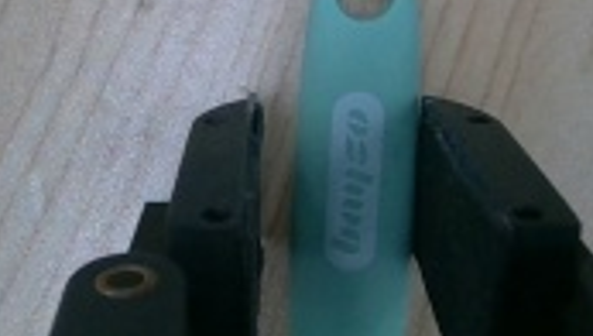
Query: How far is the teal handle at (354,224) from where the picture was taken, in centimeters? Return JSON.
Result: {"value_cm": 9.8}
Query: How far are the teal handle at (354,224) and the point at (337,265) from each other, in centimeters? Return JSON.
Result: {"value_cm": 0.9}
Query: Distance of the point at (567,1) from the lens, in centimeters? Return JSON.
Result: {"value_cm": 10.9}
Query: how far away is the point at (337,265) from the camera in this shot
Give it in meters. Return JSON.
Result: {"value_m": 0.104}
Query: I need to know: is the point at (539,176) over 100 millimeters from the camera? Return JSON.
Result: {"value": false}
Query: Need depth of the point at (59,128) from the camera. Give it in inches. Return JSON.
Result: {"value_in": 4.5}
